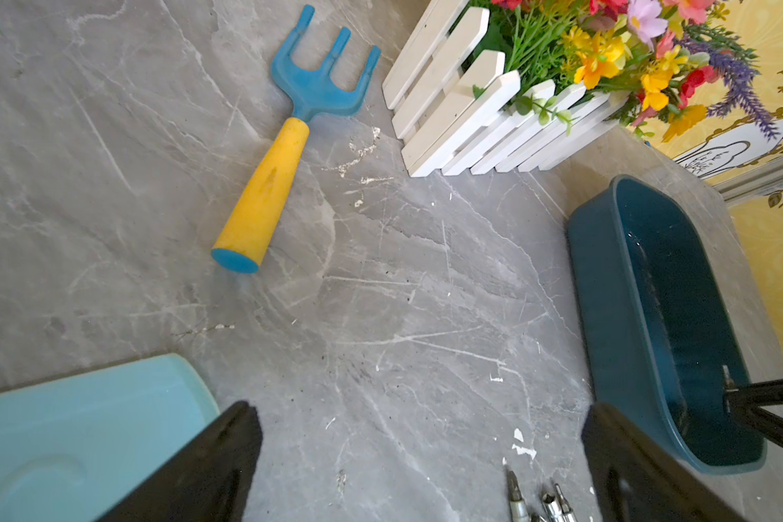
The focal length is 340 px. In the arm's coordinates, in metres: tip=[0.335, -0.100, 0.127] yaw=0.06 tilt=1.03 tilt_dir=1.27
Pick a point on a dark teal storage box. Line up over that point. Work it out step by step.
Dark teal storage box: at (641, 376)
Going straight down, the gripper lands at: (305, 415)
Error right in the image ≈ 0.242 m
Error up in the image ≈ 0.023 m
Image right, in the arm's axes = (cos(yaw), sin(yaw)) = (cos(0.06), sin(0.06)) = (0.998, 0.060)
Image up, in the arm's axes = (-sin(yaw), cos(yaw)) = (-0.060, 0.998)
Move = error right × image right + error up × image up = 0.242 × (0.998, 0.060) + 0.023 × (-0.060, 0.998) = (0.240, 0.037) m
New position = tip + move = (0.335, -0.100) + (0.240, 0.037) = (0.575, -0.063) m
Length of the move = √(0.240² + 0.037²) = 0.243 m
Lined up before the move (within 0.02 m)? 0.243 ≥ 0.02, so no
